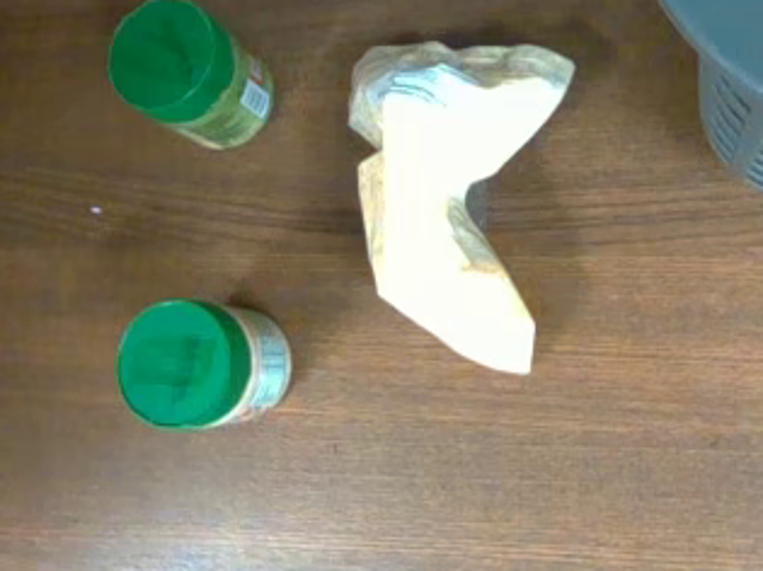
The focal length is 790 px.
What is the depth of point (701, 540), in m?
0.408
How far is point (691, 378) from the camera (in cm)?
42.0
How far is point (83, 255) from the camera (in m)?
0.517
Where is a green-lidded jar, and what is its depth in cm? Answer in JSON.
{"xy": [185, 71], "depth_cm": 42.7}
